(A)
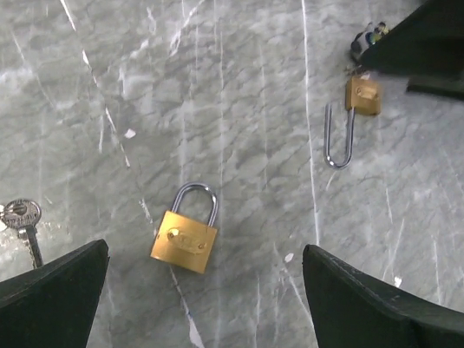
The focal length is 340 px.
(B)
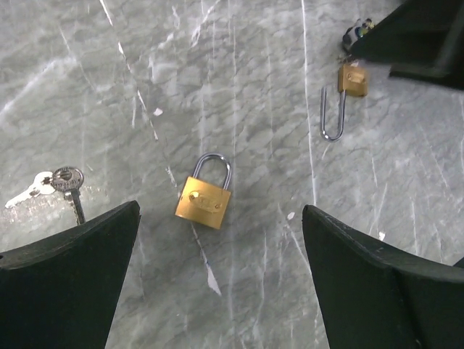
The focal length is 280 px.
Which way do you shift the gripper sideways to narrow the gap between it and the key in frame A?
left
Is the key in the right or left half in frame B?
left
